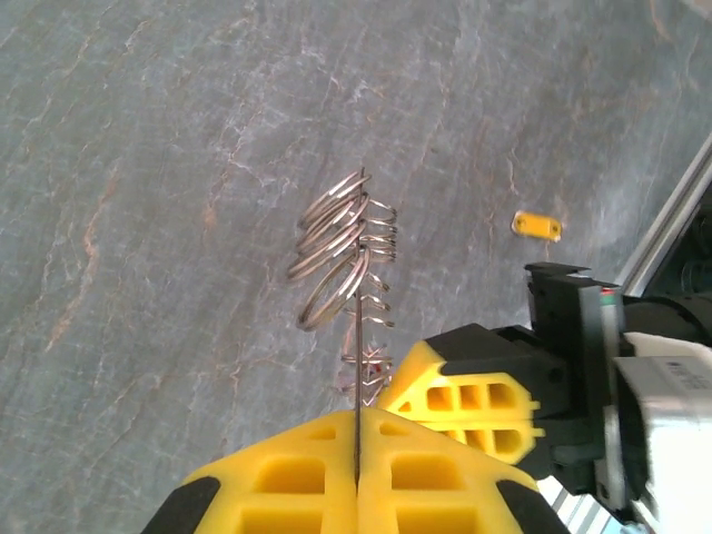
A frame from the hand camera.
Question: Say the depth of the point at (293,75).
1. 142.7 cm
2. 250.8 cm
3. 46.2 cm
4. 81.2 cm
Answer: 3. 46.2 cm

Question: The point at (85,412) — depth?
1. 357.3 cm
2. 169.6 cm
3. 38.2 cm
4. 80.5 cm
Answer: 3. 38.2 cm

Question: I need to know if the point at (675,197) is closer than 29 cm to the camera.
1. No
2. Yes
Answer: 1. No

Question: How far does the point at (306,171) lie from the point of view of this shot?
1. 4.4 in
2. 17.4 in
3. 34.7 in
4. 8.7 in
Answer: 2. 17.4 in

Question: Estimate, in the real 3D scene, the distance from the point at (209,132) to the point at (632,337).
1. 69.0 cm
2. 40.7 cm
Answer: 2. 40.7 cm

